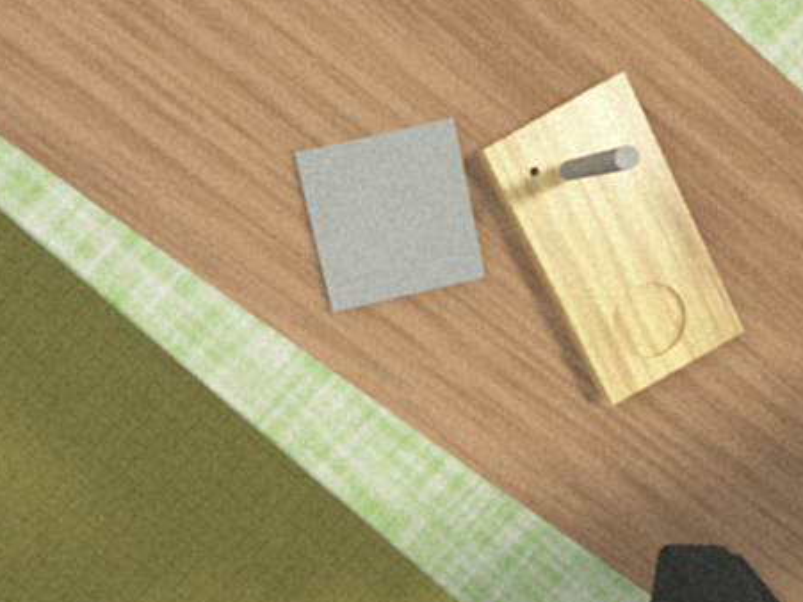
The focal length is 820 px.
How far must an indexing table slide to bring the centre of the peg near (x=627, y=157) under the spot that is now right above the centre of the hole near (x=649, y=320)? 7cm
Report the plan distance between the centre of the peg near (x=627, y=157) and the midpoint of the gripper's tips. 12cm
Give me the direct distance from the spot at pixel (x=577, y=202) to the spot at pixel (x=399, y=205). 7cm
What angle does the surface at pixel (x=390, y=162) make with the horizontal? 0 deg
